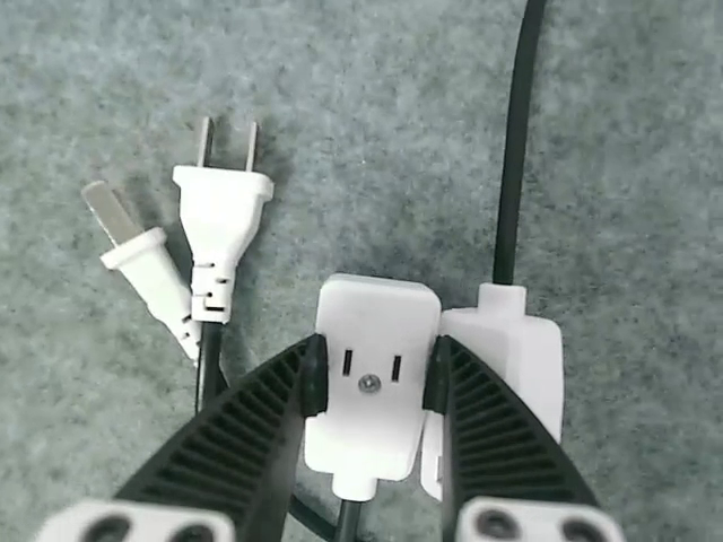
- depth reading for the white outlet socket seen at (373, 390): 12.6 cm
- point (128, 363) depth estimate: 15.2 cm
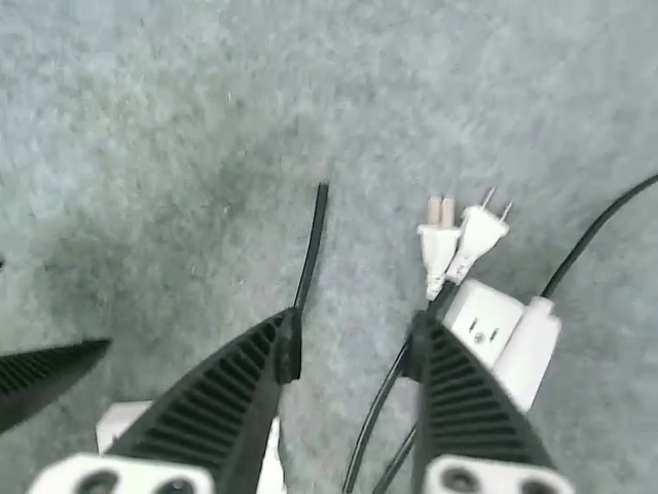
- depth reading for the white socket block seen at (504, 331): 24.3 cm
- point (296, 410) depth estimate: 26.0 cm
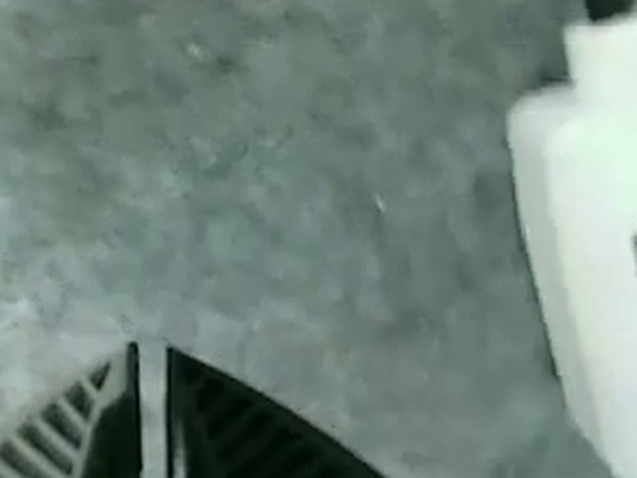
- depth reading for point (443, 57): 13.4 cm
- point (450, 295) depth estimate: 14.7 cm
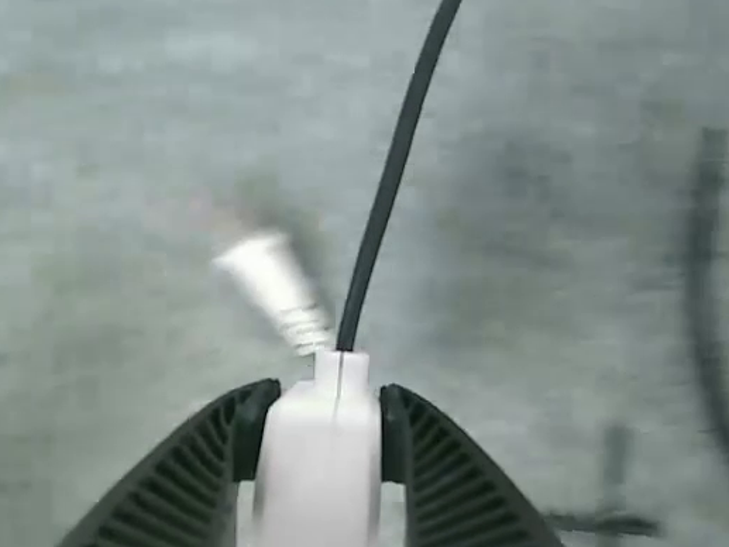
- depth reading for the loose white two-prong plug seen at (270, 292): 20.3 cm
- point (275, 363) depth estimate: 20.5 cm
